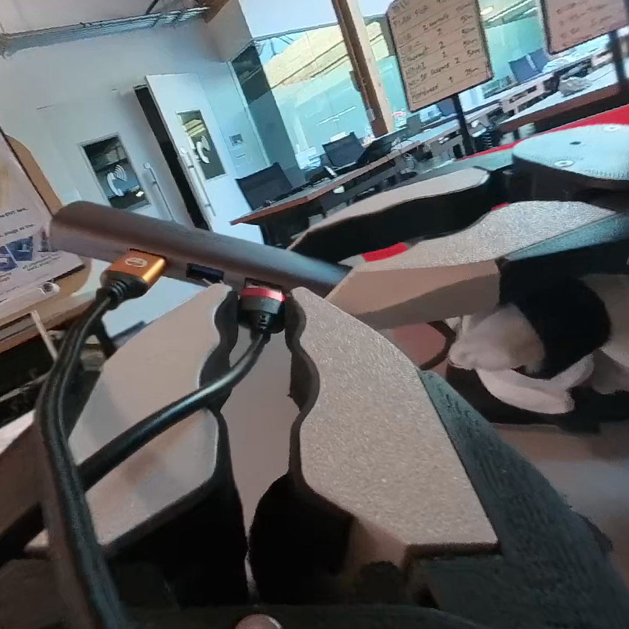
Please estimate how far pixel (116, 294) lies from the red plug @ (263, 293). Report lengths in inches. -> 1.7 inches
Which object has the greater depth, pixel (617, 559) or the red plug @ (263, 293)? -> pixel (617, 559)
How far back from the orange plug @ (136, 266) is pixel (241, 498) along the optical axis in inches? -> 5.8 inches
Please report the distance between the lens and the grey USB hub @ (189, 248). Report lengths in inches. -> 5.7 inches
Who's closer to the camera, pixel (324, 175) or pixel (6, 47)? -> pixel (324, 175)
